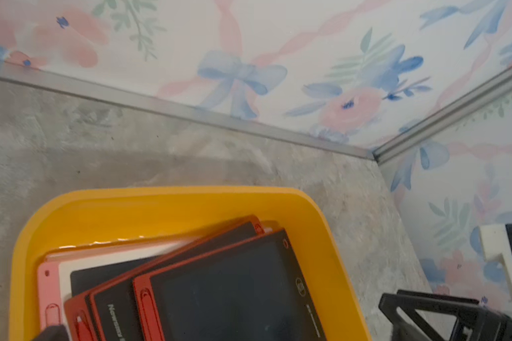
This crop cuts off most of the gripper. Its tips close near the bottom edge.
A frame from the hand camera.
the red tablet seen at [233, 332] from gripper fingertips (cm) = 27.4
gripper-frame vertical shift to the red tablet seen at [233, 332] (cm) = 22.1 down
